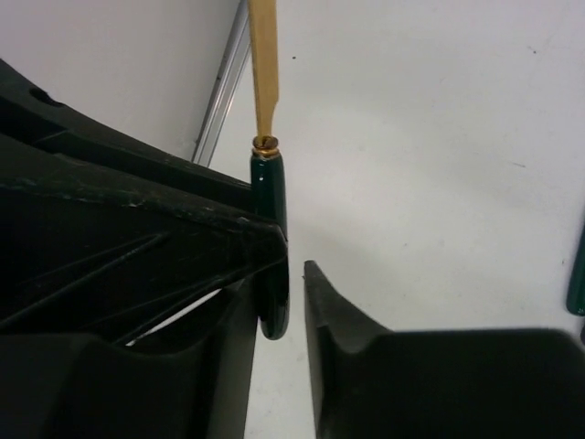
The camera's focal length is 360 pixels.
(1) Report the point-to-point distance between point (404, 56) and point (330, 56).
A: 0.097 m B: 0.056 m C: 0.032 m D: 0.019 m
Solution: A
(2) Report the point-to-point distance between point (303, 156) and point (468, 257).
A: 0.218 m B: 0.462 m
Solution: A
(3) Report the point-to-point distance between point (225, 39) and point (473, 273).
A: 0.153 m B: 0.569 m C: 0.295 m
Solution: B
(4) Under 0.2 m from the camera, point (328, 54)?
A: Yes B: No
Solution: B
(5) Need depth of point (303, 156) from the camera.
A: 0.712 m B: 0.434 m C: 0.264 m
Solution: B
(6) Work out how far point (330, 56) is from the camera's viewpoint.
A: 0.228 m B: 0.427 m C: 0.065 m D: 0.122 m
Solution: B
(7) is the camera less than 0.4 m away from point (225, 39)
A: Yes B: No
Solution: B
